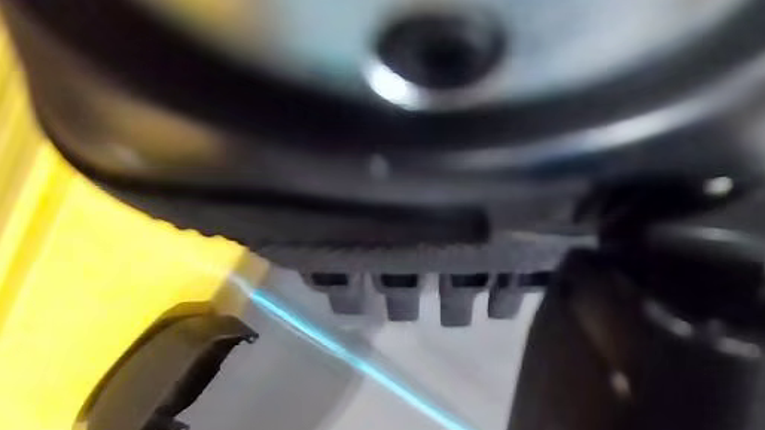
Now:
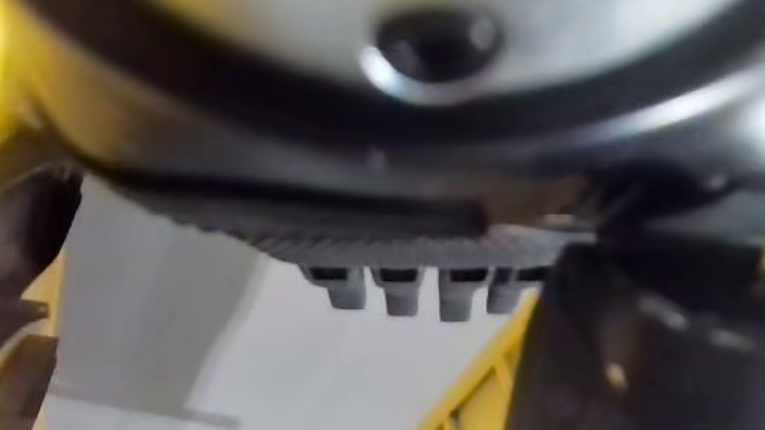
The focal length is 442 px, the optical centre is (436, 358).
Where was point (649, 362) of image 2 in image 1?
on the gripper
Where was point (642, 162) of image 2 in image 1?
on the gripper
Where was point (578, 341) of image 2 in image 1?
on the gripper
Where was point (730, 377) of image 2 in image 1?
on the gripper
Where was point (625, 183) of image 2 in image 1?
on the gripper
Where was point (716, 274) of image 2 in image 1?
on the gripper
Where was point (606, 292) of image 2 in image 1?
on the gripper
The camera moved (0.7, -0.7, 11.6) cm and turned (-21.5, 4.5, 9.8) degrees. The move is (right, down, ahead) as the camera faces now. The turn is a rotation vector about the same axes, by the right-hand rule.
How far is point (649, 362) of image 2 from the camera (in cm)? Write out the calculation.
Match in image 1: it moves with the camera, so can't triangulate
Depth ~ 4.9 cm
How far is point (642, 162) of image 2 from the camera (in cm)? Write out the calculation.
Match in image 1: it moves with the camera, so can't triangulate
Depth ~ 4.7 cm
